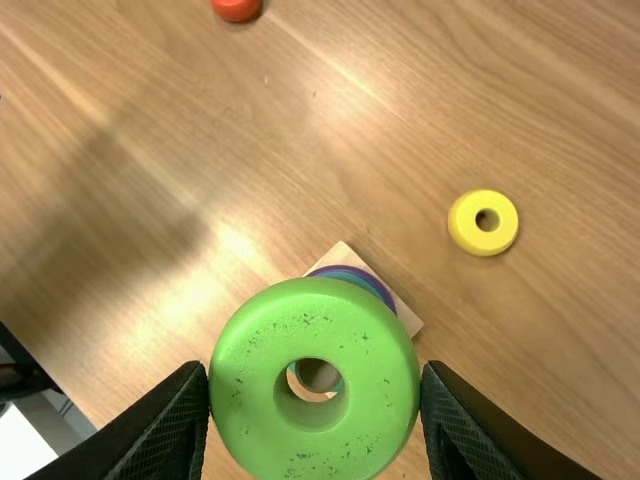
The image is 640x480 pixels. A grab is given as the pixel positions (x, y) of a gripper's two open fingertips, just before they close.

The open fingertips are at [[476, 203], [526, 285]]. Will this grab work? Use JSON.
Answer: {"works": false, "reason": "finger_hits_object"}

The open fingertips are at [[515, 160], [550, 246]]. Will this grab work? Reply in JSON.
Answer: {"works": false, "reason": "misses"}

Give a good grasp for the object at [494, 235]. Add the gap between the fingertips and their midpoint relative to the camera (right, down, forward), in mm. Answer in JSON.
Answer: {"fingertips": [[454, 185], [501, 266]], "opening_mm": 70, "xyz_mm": [122, -12, 289]}

